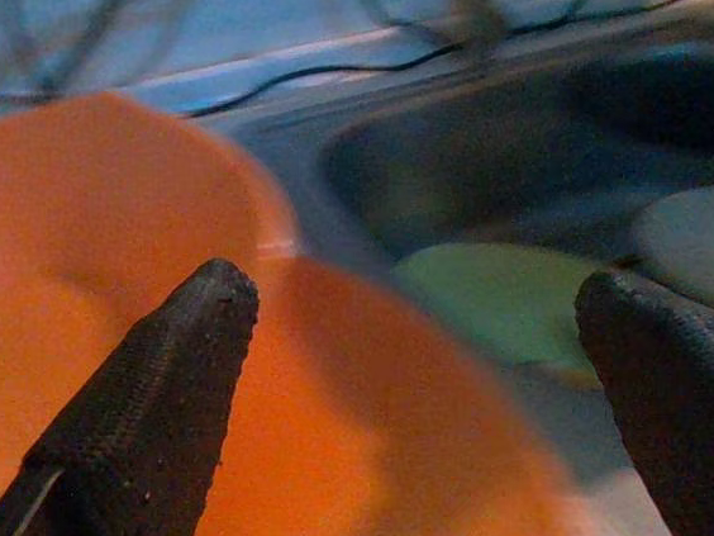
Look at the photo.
### Is the point at (x=701, y=488) less than 130 mm away from where the picture was taken? Answer yes or no.
yes

### How much further from the camera does the point at (x=305, y=128) appear to be than the point at (x=33, y=513), in millimeters?
353 mm

### What's the camera's distance to the point at (x=300, y=70), in millimeters?
479 mm

### Camera-wise, the point at (x=425, y=10) or the point at (x=119, y=349), which is closer?
the point at (x=119, y=349)

### Next, the distance between the point at (x=305, y=128) and the point at (x=119, y=349). I need it in millimeters.
355 mm

### Estimate how far from the lens the point at (x=631, y=366) is. I need it in millimeters.
82 mm

